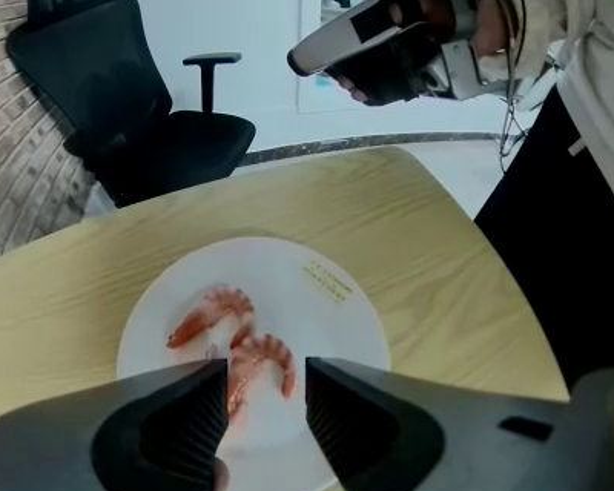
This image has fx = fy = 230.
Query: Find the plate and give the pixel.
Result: [361, 342]
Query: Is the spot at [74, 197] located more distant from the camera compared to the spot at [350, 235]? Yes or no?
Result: Yes
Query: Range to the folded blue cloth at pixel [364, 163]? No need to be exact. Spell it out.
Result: Not in frame
